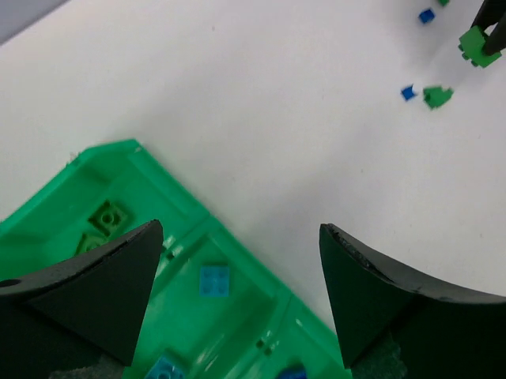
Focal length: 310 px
Question: If a cloth is pulled across the picture starting from the right edge, which gets covered first: the green lego at x=473, y=39 or the dark blue lego at x=215, y=276?
Answer: the green lego

Question: Interpolating halfway from the dark blue lego at x=215, y=276 toward the green lego at x=473, y=39, is the new point to the right or left of where you started?
Answer: right

Question: Tearing strips off a print of this image starting at its bottom, which of the green lego at x=473, y=39 or the dark blue lego at x=215, y=276 is torn away first?
Answer: the dark blue lego

Question: If objects were handed over in order from the top of the image to the bottom, which of the dark blue lego at x=215, y=276 or the green lego at x=473, y=39 would be handed over first?
Answer: the green lego

